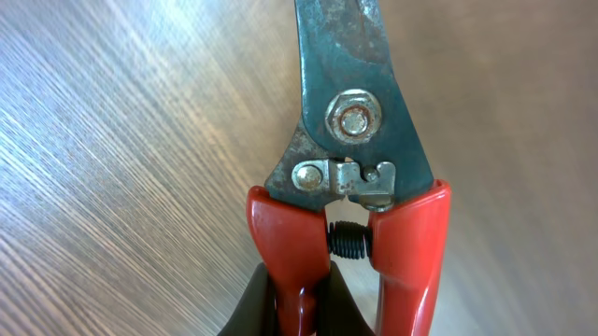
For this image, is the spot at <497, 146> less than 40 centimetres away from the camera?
Yes.
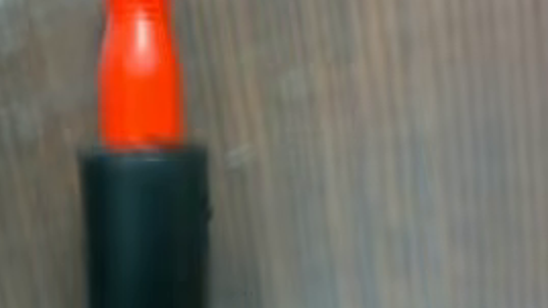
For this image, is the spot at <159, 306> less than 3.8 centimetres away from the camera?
No.
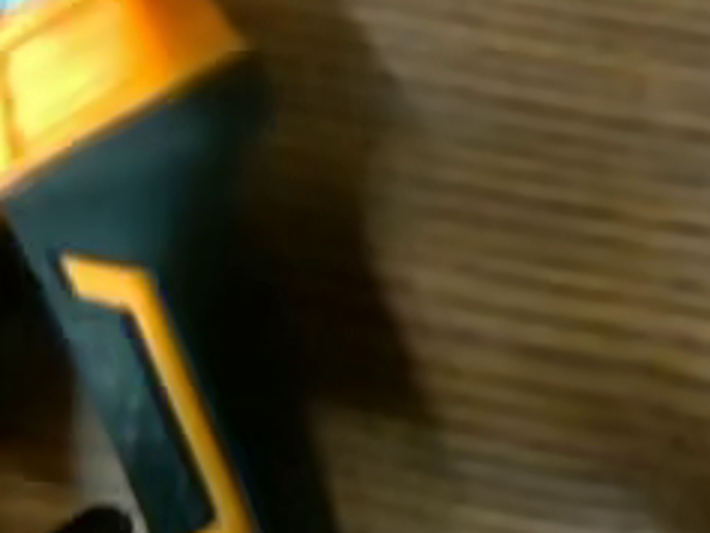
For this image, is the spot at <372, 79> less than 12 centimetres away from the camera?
Yes.
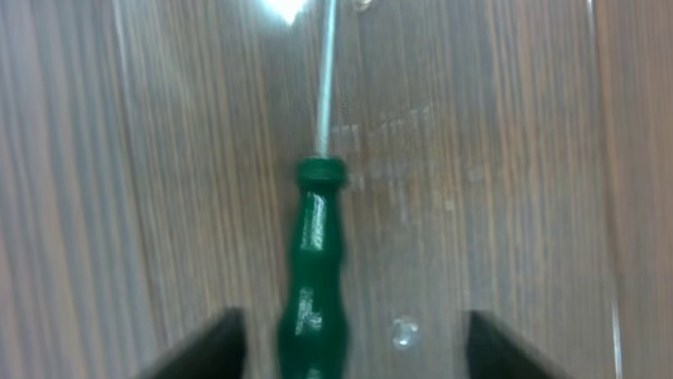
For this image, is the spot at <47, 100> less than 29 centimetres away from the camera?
Yes.
